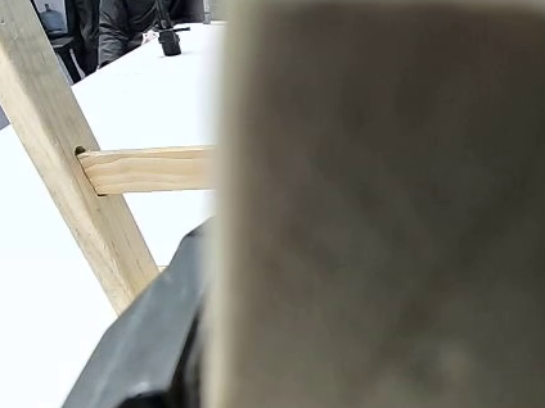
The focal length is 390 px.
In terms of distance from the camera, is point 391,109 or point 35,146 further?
point 35,146

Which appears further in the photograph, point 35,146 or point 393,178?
point 35,146

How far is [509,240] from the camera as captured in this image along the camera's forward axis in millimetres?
38

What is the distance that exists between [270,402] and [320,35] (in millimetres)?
45

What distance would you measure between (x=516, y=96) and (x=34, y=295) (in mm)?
401

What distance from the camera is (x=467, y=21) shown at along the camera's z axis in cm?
3.1

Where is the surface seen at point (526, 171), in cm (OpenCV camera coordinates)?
(2.4, -0.3, 3.4)

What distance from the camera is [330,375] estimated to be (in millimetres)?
49

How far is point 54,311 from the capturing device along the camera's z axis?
0.340m

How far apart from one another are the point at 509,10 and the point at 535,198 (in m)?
0.018

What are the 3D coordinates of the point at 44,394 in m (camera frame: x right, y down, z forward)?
(-0.145, 0.123, 0.277)

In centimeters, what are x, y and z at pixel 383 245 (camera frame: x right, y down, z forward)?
(1.2, 0.4, 4.0)

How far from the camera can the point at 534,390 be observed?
0.151 ft

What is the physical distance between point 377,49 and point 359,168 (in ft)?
0.036

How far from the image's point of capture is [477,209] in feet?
0.120

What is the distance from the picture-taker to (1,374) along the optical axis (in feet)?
0.971

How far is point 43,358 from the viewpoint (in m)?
0.302

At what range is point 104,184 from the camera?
0.669 feet

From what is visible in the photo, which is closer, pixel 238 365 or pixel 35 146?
pixel 238 365

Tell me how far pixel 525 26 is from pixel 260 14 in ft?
0.073
